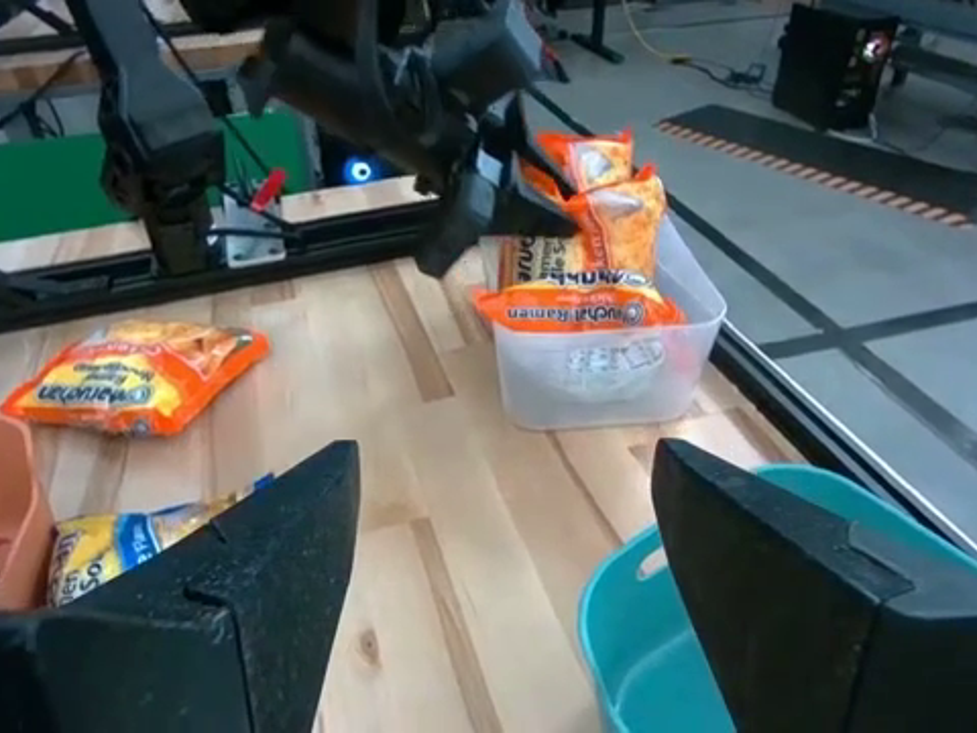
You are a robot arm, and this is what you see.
how much further does the gripper need to advance to be level with the orange packet @ (593, 302)
Report lengths in millimeters. Use a full sentence.
Answer: Counting only the direction the gripper points, the orange packet @ (593, 302) is ahead of the jaw tips by 273 millimetres.
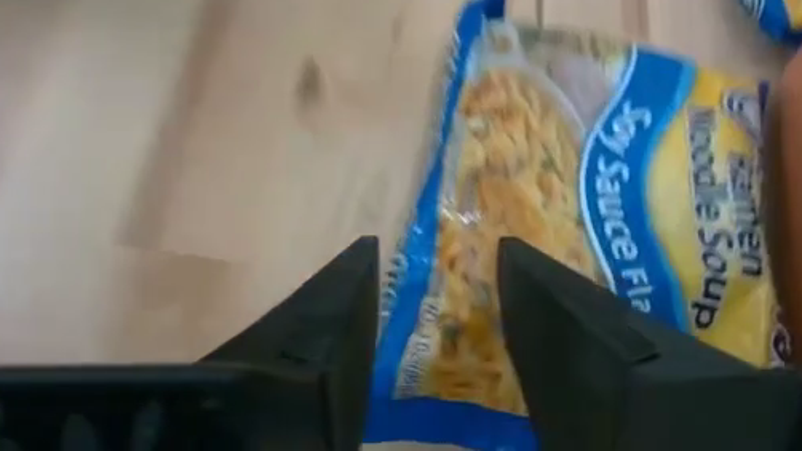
how much further does the gripper need to advance to be level with the packet @ (596, 154)
Report lengths in millimeters. Use a full sentence.
Answer: Counting only the direction the gripper points, the packet @ (596, 154) is ahead of the jaw tips by 42 millimetres.
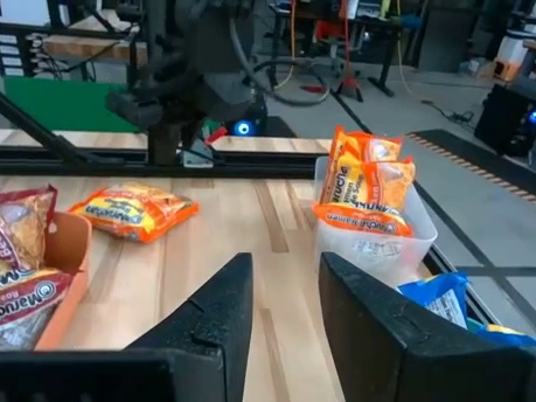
how much further does the gripper need to advance to be level with the blue Maruchan packet @ (436, 292)
Report lengths in millimeters. Use a full sentence.
Answer: Counting only the direction the gripper points, the blue Maruchan packet @ (436, 292) is ahead of the jaw tips by 157 millimetres.
